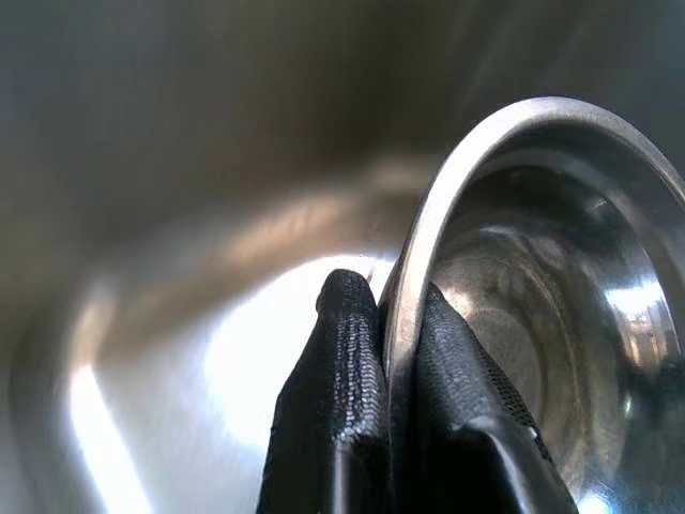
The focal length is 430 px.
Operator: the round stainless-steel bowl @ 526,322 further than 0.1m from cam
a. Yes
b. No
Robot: a.
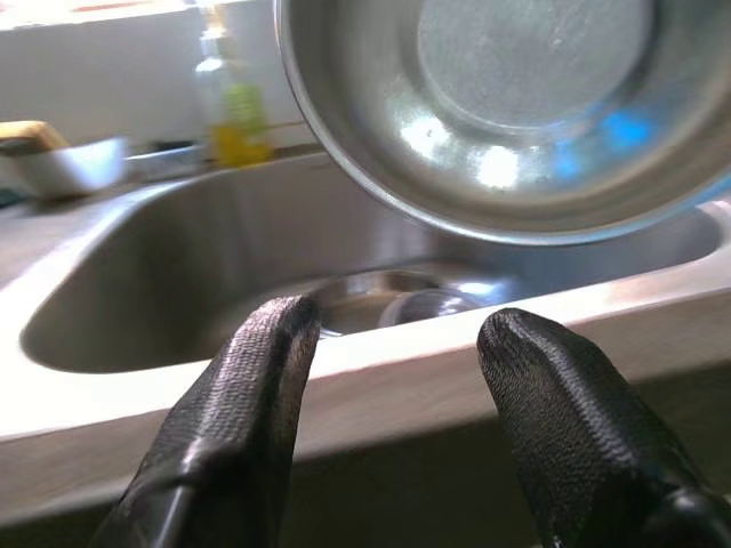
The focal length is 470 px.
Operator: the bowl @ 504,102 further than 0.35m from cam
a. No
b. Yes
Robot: a.
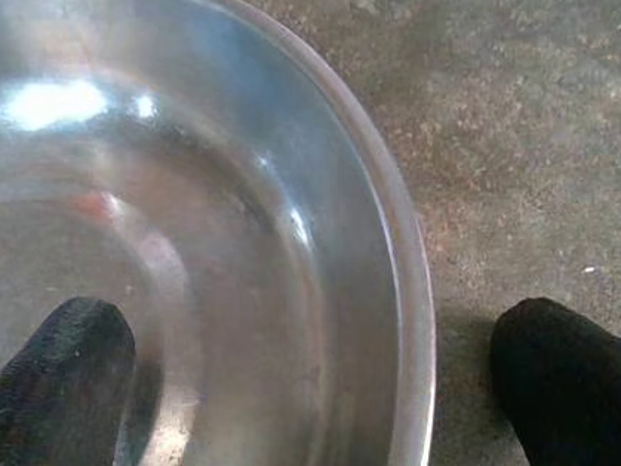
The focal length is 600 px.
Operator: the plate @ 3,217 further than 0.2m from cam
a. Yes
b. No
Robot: b.
